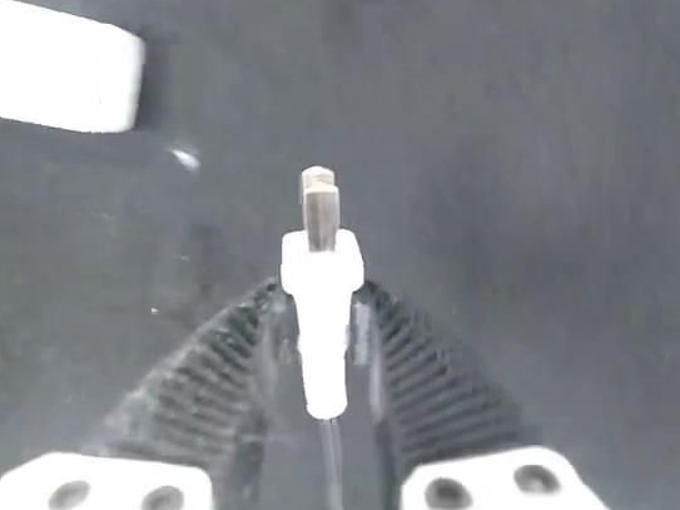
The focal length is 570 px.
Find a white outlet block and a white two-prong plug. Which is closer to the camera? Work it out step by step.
White outlet block: pixel (43, 79), depth ≈ 15.3 cm
White two-prong plug: pixel (319, 288), depth ≈ 11.8 cm
Depths: 11.8 < 15.3
Closer: white two-prong plug
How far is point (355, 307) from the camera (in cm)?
12.0
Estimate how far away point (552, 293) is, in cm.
20.6
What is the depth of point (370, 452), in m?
0.209
